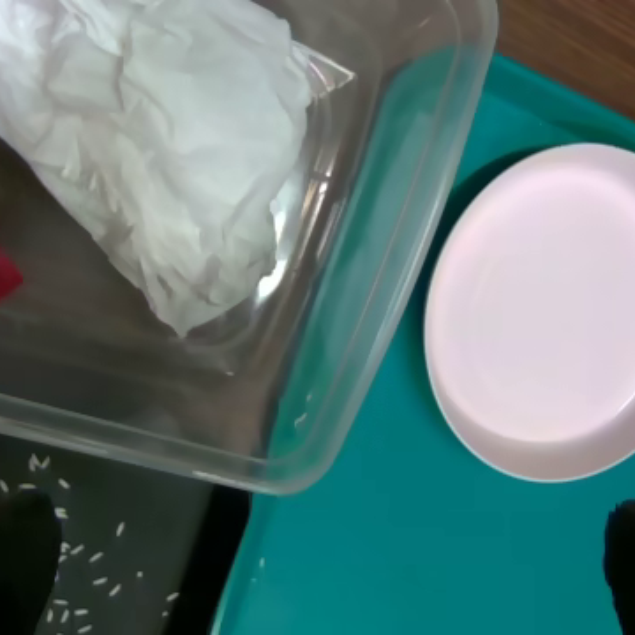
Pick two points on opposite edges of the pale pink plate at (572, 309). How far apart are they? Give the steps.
Actual span ≈ 19.1 cm
Edges: (514, 477), (622, 150)
Span in pixels = √((622 - 514)² + (477 - 150)²) = 344 px
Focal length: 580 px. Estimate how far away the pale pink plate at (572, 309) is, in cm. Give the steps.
Distance from the camera = focal length · actual span / span in pixels = 580 · 19.1 / 344 = 32.2 cm
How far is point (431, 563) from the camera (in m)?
0.336
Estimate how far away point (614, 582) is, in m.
0.093
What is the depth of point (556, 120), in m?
0.309
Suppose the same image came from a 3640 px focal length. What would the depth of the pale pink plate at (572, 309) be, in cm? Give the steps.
Distance from the camera = focal length · actual span / span in pixels = 3640 · 19.1 / 344 = 202.1 cm
